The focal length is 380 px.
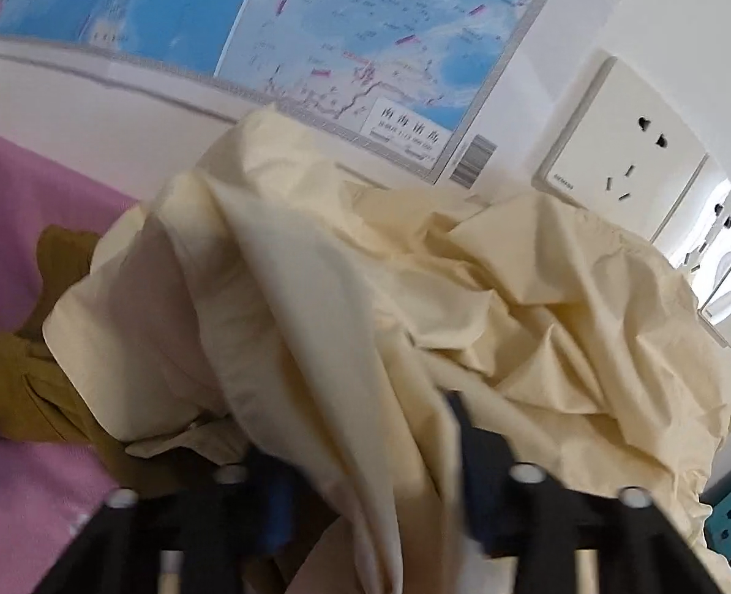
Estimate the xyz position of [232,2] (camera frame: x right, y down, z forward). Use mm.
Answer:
(-73, -160, 152)

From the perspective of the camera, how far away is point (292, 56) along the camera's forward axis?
0.170 m

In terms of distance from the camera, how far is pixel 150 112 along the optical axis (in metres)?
0.190

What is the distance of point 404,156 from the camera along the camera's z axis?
0.196m

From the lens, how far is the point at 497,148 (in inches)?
7.37

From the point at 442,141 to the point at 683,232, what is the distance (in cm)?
17.7

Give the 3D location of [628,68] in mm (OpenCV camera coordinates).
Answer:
(145, -129, 146)

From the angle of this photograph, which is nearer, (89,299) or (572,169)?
(89,299)

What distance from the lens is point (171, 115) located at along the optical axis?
0.190 metres

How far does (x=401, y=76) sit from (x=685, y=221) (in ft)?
0.670

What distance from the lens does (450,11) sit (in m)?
0.149

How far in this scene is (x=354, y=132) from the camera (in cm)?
19.2

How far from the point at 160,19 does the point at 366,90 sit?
0.136 m

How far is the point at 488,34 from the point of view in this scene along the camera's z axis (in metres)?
0.153

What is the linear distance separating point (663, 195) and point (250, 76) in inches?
10.08

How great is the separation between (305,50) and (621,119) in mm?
178

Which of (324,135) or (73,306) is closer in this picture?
(73,306)

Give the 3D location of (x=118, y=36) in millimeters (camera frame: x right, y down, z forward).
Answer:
(-157, -165, 159)

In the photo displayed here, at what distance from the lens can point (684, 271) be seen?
20.2 centimetres

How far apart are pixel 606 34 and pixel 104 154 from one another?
1.049ft

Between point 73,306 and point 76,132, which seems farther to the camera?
point 76,132
